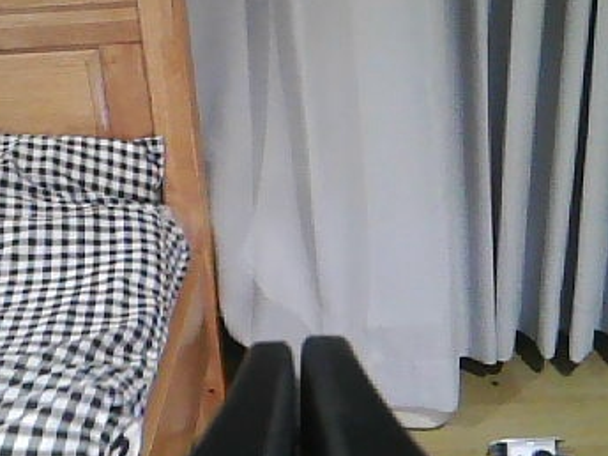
Question: Can you tell me whether the point at (511,326) or the point at (212,124) is closer to the camera?
Answer: The point at (212,124).

Question: I'm wondering how far the point at (541,64) is from the point at (331,193).
Answer: 44 centimeters.

Question: dist the point at (212,124) to the point at (451,228)?
Answer: 42 centimeters.

Question: Is the point at (331,193) less than 60 centimeters from the camera? Answer yes or no.
Answer: No.

Question: From where this photo was taken, how far away is the point at (541,64)?
Answer: 149 centimeters.

Question: Please report the distance between the lens and the point at (451,228).
Answer: 143 centimeters.

